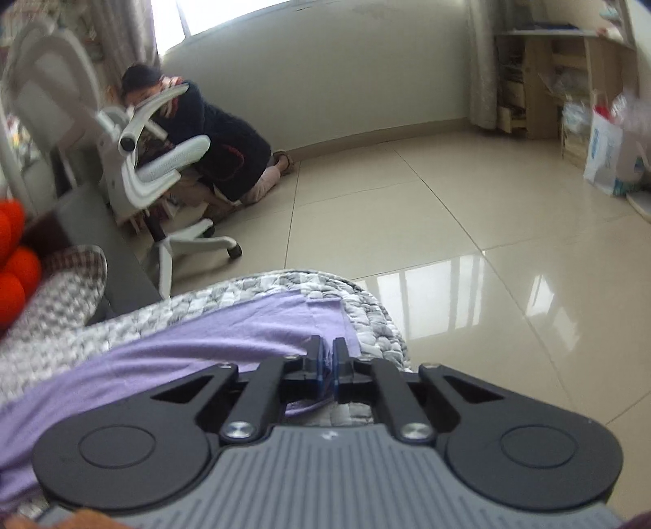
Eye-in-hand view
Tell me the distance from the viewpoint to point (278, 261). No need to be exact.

around 1.03 meters

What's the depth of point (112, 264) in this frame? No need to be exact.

around 0.64 meters

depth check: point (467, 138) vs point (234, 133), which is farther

point (467, 138)

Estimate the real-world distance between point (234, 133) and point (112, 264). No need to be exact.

around 0.80 meters

